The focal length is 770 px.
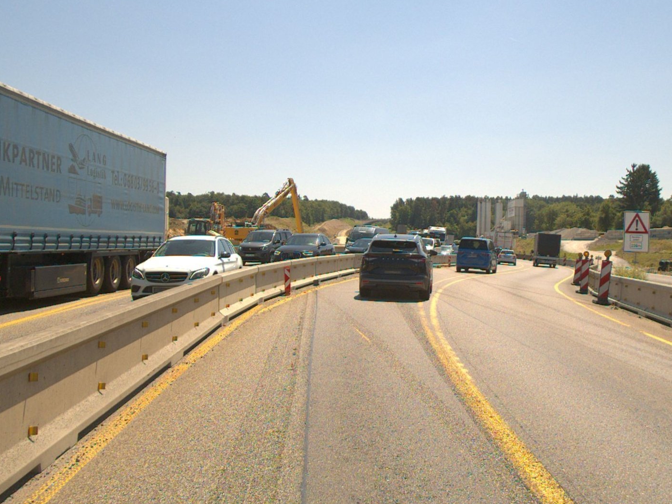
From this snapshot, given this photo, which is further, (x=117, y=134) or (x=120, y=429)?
(x=117, y=134)

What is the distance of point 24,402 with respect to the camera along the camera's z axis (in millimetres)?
4944

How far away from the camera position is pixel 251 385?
25.9 feet

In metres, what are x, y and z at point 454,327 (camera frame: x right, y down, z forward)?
(2.07, 1.26, 13.51)

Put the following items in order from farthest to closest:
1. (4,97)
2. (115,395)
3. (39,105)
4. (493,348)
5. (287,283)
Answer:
(287,283) → (39,105) → (4,97) → (493,348) → (115,395)

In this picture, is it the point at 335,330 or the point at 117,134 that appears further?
the point at 117,134

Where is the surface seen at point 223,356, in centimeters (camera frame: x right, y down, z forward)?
(-142, 125, 986)

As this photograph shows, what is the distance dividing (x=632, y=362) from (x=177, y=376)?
6015 millimetres

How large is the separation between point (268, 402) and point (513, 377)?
3.12m

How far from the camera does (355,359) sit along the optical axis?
9648 millimetres

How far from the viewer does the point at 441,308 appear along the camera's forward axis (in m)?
17.2

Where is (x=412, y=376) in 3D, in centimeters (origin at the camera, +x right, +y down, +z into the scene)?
(85, 132, 857)

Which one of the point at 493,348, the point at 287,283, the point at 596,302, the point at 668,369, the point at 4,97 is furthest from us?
the point at 596,302

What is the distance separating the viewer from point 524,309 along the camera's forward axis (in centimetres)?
1795

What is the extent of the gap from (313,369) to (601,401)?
3.13 metres

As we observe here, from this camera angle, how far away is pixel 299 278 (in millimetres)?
22574

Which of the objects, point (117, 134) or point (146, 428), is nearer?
point (146, 428)

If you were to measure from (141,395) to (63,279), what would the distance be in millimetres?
10467

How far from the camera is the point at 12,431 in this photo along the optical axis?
4738 mm

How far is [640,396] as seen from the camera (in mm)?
7783

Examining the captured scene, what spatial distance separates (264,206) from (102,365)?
68808 mm

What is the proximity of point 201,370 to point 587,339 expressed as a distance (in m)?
6.74

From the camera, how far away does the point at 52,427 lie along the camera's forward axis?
5288mm
